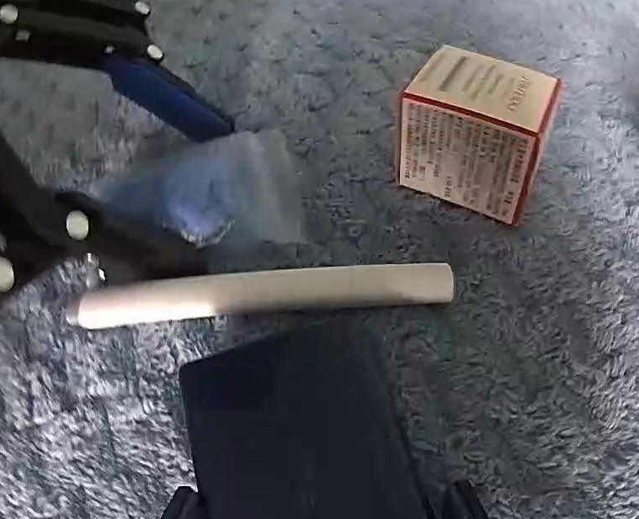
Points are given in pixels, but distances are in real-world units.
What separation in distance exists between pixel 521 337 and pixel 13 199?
0.447ft

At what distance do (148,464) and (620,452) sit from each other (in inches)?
4.98

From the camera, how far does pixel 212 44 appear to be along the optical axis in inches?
9.93

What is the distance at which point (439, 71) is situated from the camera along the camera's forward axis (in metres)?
0.150

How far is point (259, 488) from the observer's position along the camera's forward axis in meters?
0.101

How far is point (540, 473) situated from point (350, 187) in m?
0.108

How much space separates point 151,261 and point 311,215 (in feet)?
0.176

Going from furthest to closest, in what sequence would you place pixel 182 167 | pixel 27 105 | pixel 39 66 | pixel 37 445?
1. pixel 39 66
2. pixel 27 105
3. pixel 182 167
4. pixel 37 445

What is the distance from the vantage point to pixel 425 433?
121 mm

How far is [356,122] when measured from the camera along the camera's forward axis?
0.643ft

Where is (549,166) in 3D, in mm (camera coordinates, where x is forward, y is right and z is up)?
(174, 83, 38)

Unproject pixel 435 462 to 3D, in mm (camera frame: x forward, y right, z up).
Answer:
(116, 29, -49)

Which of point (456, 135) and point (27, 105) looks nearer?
point (456, 135)

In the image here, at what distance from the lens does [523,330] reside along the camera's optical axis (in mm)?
135

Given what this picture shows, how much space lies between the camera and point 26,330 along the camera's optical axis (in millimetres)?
155

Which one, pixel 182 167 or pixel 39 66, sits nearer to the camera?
pixel 182 167

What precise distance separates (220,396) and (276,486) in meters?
0.026

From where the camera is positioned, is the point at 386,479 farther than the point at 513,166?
No

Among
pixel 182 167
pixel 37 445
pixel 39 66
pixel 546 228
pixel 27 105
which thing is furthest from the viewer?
pixel 39 66

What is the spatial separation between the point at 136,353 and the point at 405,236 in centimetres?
8.9

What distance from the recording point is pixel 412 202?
16.8 cm

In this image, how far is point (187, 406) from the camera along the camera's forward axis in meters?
0.116

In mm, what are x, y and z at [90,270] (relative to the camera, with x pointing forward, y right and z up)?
(167, -79, -1)
